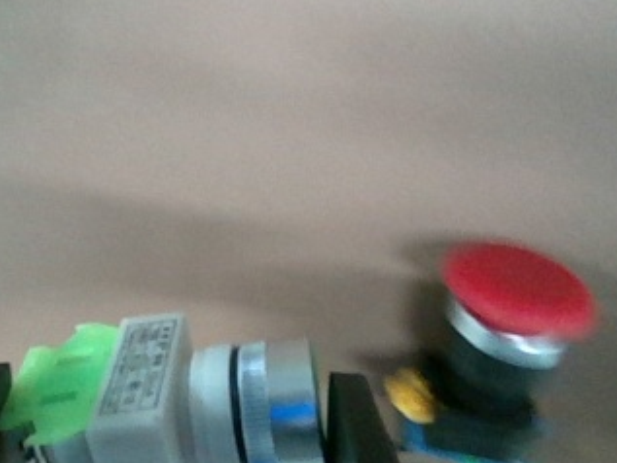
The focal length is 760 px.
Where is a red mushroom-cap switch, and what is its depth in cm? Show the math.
Pixel: (518, 292)
Edge pixels: (444, 279), (594, 301)
Apparent span = √((594 - 444)² + (301 - 279)²) = 152 px
Real span ≈ 3.8 cm
Depth = focal length × real span / apparent span = 760 × 3.8 / 152 = 19.0 cm
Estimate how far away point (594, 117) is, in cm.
20.1
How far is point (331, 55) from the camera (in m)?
0.21
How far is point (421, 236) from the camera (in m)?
0.22
